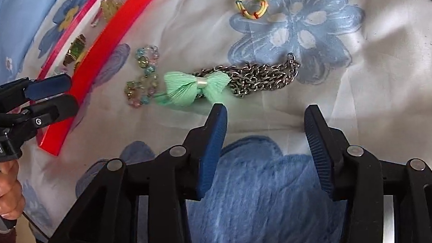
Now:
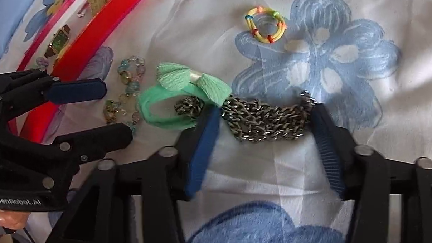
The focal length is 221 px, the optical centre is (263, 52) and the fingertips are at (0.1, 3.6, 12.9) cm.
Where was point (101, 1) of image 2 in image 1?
[113, 8]
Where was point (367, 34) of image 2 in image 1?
[333, 1]
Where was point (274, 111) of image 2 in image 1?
[263, 67]
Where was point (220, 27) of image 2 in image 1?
[217, 13]
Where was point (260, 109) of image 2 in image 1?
[252, 68]
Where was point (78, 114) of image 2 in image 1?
[102, 100]
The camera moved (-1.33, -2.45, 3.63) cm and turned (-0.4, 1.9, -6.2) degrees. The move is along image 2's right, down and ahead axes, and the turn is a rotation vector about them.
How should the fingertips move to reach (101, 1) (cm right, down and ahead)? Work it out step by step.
In image 1: (113, 8)
Lens distortion: too large to triangulate
Depth by eye ~ 22.0 cm
Right of the camera ~ -20.6 cm
Down from the camera ~ -6.5 cm
From the fingertips = (right, down, depth) - fingertips = (-20.6, -6.5, 22.0) - (0.1, 3.6, 12.9) = (-20.7, -10.1, 9.1) cm
Between the fingers? no
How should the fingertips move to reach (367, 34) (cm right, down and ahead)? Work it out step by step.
In image 1: (333, 1)
Lens distortion: too large to triangulate
Depth by eye ~ 13.8 cm
Right of the camera ~ 7.1 cm
Down from the camera ~ -1.2 cm
From the fingertips = (right, down, depth) - fingertips = (7.1, -1.2, 13.8) - (0.1, 3.6, 12.9) = (7.0, -4.8, 0.9) cm
Between the fingers? no
